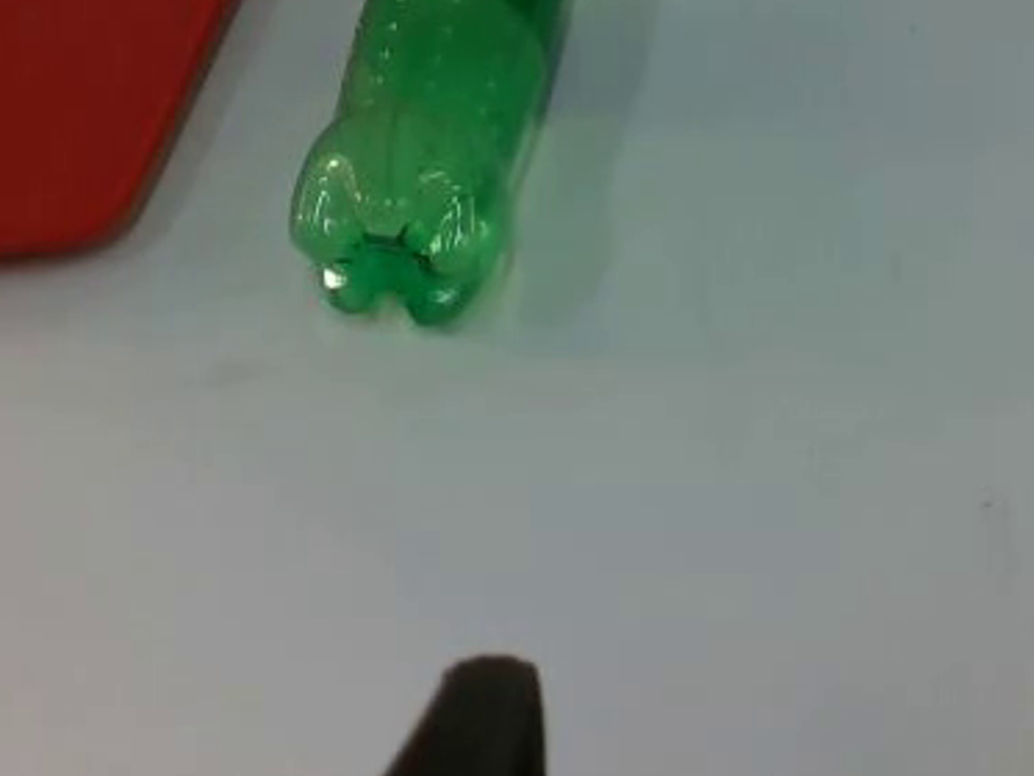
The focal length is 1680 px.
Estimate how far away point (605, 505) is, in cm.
46.6
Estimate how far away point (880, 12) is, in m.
0.594
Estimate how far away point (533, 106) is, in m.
0.538
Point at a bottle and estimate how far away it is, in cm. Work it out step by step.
Location: (406, 181)
Opposite edges: (362, 20), (550, 69)
Size in the image = √((550 - 362)² + (69 - 20)²) = 194 px
Real size ≈ 6.1 cm
Depth = focal length × real size / size in the image = 1680 × 6.1 / 194 = 52.8 cm
